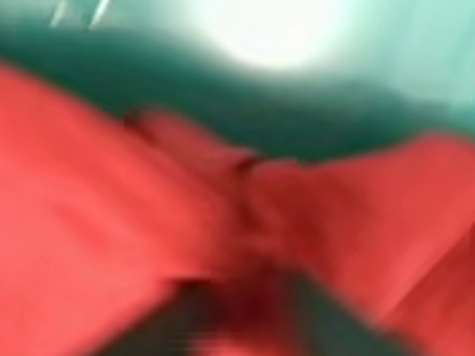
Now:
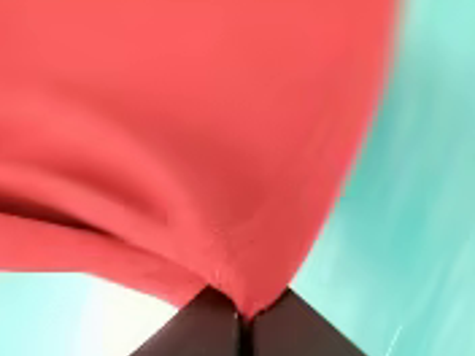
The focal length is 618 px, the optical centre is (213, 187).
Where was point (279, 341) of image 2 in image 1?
on the gripper
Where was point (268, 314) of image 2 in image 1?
on the gripper
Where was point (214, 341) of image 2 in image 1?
on the gripper
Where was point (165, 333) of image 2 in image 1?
on the gripper
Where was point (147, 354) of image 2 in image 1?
on the gripper
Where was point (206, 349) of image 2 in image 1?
on the gripper
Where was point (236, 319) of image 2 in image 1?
on the gripper
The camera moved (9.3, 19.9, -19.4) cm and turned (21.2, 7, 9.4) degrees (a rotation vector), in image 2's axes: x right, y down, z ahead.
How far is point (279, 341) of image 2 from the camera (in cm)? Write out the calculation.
Match in image 1: it moves with the camera, so can't triangulate
Depth ≈ 12.0 cm
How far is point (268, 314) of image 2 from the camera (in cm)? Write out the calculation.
Match in image 1: it moves with the camera, so can't triangulate
Depth ≈ 13.4 cm
